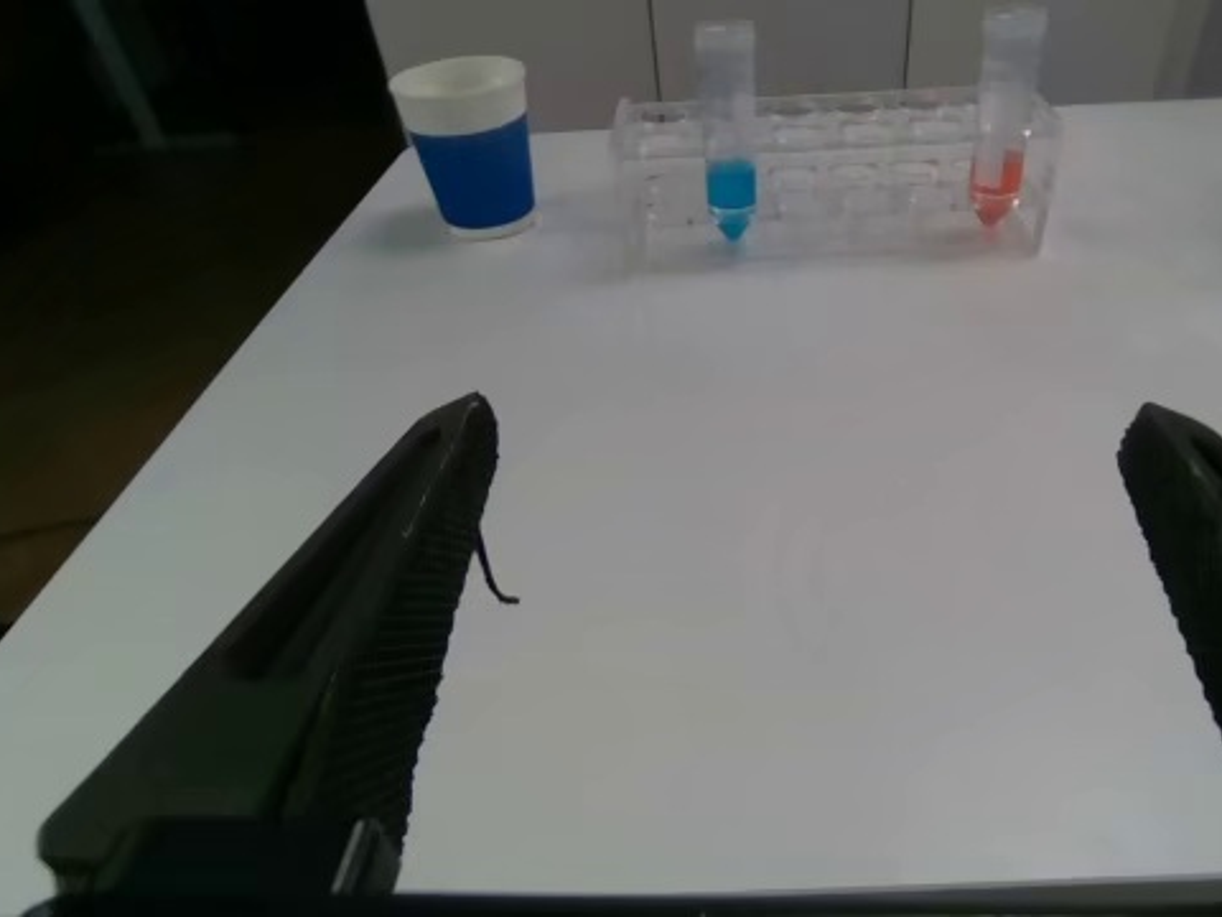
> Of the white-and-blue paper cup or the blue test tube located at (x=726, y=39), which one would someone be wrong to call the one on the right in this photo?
the white-and-blue paper cup
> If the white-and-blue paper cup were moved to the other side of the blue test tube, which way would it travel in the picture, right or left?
right
